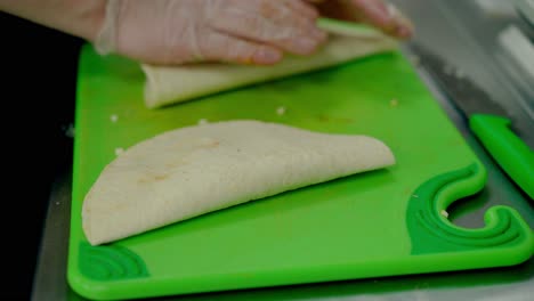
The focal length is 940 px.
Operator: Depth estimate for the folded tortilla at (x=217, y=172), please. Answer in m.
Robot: 0.723
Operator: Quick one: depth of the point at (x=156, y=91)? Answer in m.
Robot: 0.837
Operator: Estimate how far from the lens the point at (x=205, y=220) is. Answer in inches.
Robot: 28.2
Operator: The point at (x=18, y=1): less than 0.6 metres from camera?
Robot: No
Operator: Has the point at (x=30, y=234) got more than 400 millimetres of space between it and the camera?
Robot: Yes
